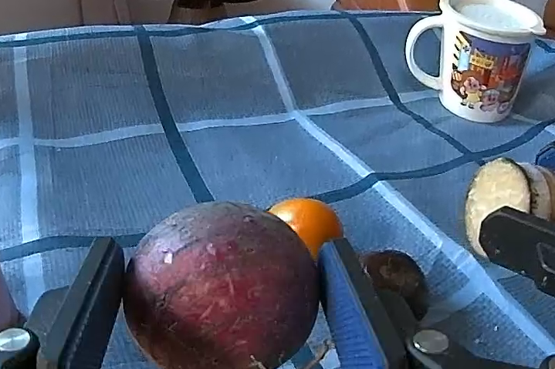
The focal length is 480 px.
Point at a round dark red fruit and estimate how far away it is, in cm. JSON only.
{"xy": [222, 285], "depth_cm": 10.1}
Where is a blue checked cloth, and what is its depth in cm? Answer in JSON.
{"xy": [51, 142], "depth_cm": 31.8}
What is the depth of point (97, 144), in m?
0.322
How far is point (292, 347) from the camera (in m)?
0.102
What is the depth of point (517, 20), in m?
0.359
